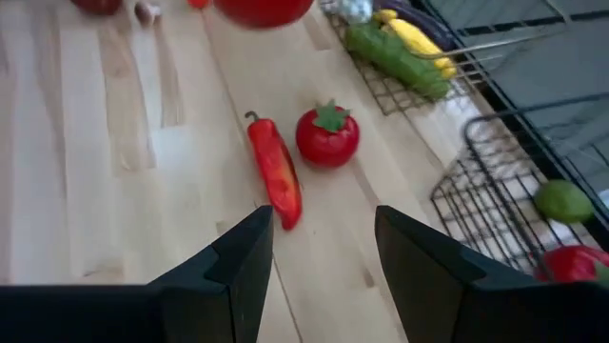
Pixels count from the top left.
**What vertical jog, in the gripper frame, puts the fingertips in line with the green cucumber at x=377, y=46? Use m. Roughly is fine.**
In the end effector's frame, the vertical correction needed to align with the green cucumber at x=377, y=46 is 0.06 m up.

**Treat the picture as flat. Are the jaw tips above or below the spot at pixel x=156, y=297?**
The jaw tips appear above the spot at pixel x=156, y=297 in the picture.

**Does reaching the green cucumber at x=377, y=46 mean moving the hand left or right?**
The green cucumber at x=377, y=46? right.

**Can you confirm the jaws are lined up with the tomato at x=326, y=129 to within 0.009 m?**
No.

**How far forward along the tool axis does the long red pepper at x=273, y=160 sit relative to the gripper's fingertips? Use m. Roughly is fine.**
It's 0.20 m.

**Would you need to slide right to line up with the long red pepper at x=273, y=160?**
No.

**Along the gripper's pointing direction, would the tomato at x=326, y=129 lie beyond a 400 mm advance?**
No.

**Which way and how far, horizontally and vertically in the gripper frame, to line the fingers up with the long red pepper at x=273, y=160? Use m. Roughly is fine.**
You'd move 0.04 m to the left and 0.05 m down.

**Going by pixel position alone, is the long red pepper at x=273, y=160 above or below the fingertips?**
The long red pepper at x=273, y=160 appears above the fingertips in the photo.

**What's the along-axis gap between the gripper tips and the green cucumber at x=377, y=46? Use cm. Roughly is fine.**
It's 35 cm.

